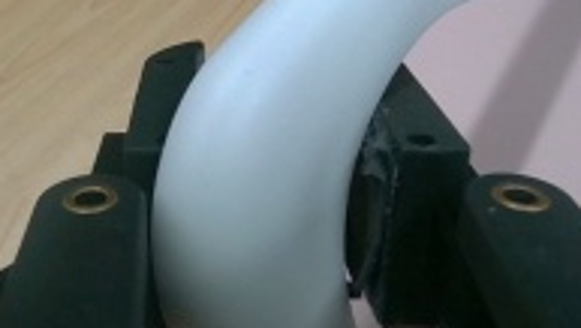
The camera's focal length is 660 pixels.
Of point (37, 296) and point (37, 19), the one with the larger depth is point (37, 19).
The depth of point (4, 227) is 290 millimetres.
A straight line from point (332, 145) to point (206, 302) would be 26 millimetres long.
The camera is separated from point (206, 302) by 84 millimetres.
